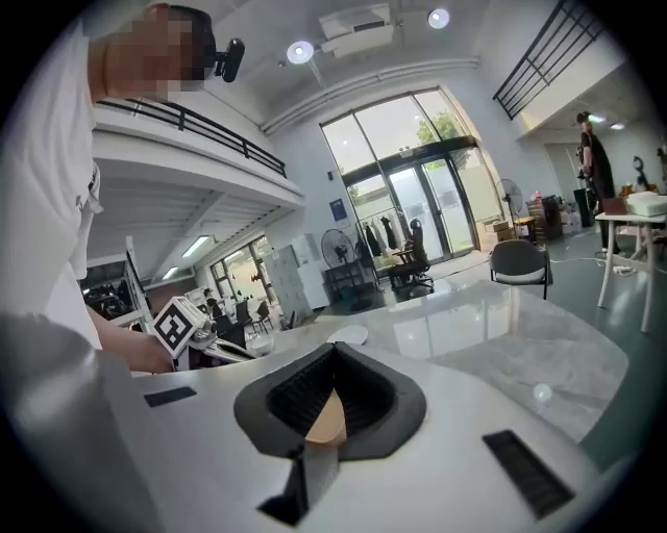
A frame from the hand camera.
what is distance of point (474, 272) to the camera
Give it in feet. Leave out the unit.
7.1
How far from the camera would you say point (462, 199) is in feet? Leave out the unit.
9.7
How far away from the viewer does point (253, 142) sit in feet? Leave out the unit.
9.2
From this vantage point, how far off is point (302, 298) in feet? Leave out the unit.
11.7
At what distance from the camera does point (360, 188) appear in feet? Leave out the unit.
11.4
